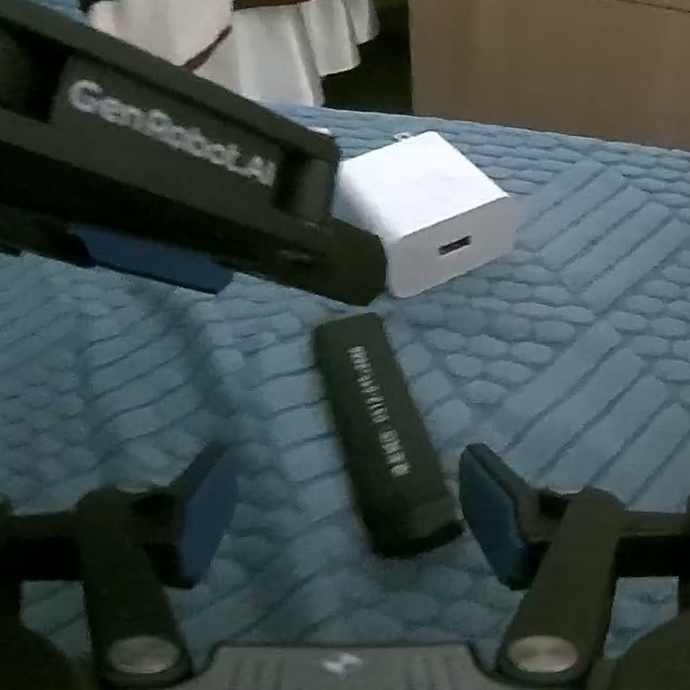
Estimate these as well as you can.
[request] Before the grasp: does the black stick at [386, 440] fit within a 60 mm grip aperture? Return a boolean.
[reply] True
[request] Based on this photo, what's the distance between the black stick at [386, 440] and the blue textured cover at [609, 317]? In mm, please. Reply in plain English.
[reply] It's about 91 mm.
